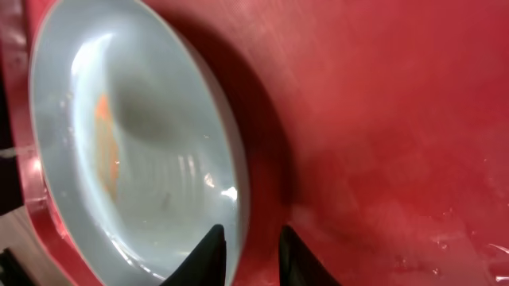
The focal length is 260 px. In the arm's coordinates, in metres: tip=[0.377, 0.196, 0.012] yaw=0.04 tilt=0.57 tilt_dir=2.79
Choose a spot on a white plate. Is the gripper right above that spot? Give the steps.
White plate: pixel (110, 52)
Spot straight below the gripper: (275, 214)
Error right in the image: about -0.103 m
Error up in the image: about 0.072 m
Image right, in the arm's axes = (cos(yaw), sin(yaw)) = (cos(0.04), sin(0.04)) = (0.999, 0.040)
Image up, in the arm's axes = (-sin(yaw), cos(yaw)) = (-0.040, 0.999)
Move = error right * image right + error up * image up = -0.103 * (0.999, 0.040) + 0.072 * (-0.040, 0.999) = (-0.106, 0.068) m
Target = tip + move = (0.377, 0.196) + (-0.106, 0.068) = (0.271, 0.264) m
Distance to move = sqrt((-0.106)^2 + 0.068^2) = 0.126 m
Lined up (within 0.02 m)? 0.126 >= 0.02, so no
